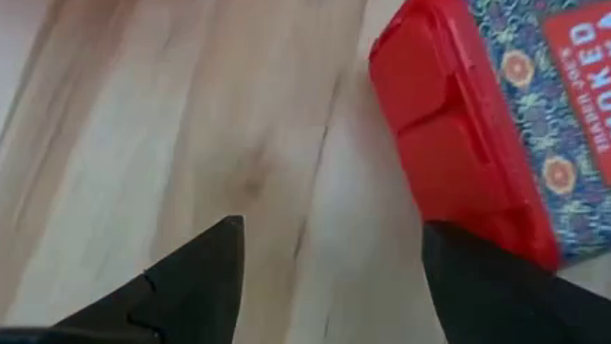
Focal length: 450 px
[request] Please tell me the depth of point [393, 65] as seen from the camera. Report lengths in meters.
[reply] 0.106m
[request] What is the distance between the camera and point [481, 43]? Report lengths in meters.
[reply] 0.087m
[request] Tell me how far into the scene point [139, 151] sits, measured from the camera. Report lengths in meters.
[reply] 0.119m
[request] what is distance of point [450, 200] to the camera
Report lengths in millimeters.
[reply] 102mm
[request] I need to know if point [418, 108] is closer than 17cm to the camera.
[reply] Yes
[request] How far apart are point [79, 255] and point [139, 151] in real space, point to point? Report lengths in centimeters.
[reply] 3.1cm
